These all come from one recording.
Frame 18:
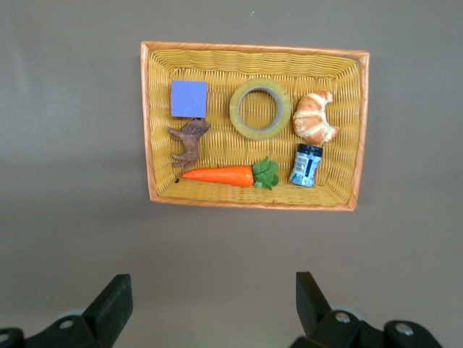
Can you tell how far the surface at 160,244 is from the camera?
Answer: 607 millimeters.
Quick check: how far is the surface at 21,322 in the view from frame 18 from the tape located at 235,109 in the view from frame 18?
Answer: 684 millimeters.
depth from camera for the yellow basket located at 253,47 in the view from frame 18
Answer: 466 millimeters.
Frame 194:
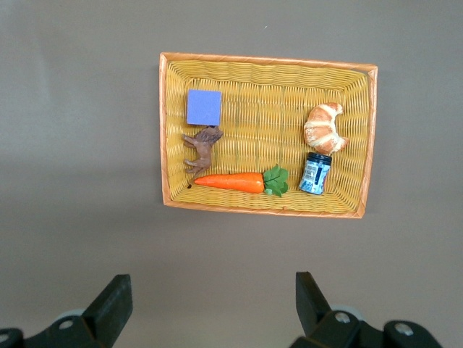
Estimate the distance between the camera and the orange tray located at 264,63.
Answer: 493 millimeters.
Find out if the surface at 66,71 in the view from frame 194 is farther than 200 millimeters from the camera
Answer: Yes.
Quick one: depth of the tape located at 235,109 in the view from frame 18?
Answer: 506 millimeters.
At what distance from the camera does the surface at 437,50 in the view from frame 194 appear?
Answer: 550 millimeters.
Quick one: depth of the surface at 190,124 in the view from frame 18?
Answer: 527 millimeters.
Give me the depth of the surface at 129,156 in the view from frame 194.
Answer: 590 millimeters.
